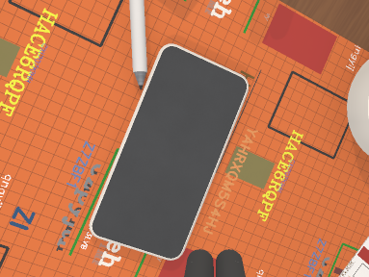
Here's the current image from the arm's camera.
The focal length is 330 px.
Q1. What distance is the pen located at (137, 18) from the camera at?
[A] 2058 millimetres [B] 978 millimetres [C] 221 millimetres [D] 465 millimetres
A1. C

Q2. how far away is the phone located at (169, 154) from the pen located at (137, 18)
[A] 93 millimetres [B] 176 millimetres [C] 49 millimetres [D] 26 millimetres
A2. A

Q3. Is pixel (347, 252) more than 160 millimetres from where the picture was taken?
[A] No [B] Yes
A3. B

